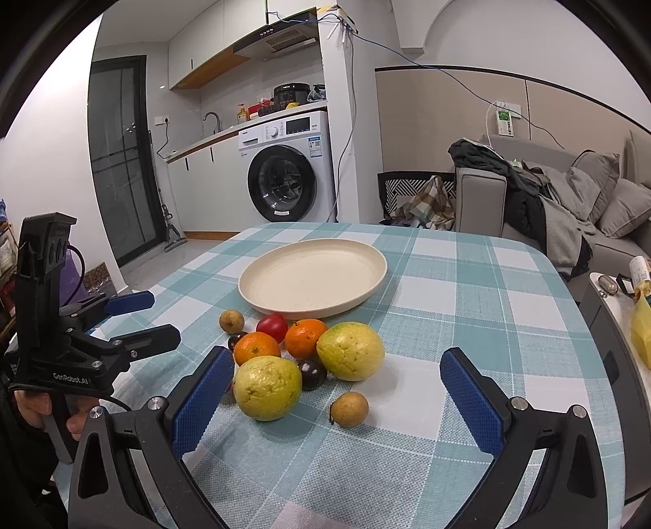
Q: Point to a yellow-green guava. Answer absent if you can't see it.
A: (267, 393)
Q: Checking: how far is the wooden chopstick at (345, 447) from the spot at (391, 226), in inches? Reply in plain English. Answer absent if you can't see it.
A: absent
Q: nearer the camera? the spot at (376, 300) or the longan at (349, 409)
Reply in plain English. Answer absent if you can't see it.
A: The longan at (349, 409) sits closer.
Q: How much distance lies between the spot at (334, 491) and the spot at (449, 362), point to point, in inches? Reply in plain English.
A: Approximately 4.4 in.
Q: is the camera less than 30 in away from the spot at (384, 189)
Write 1 for yes and 0 for no.
A: 0
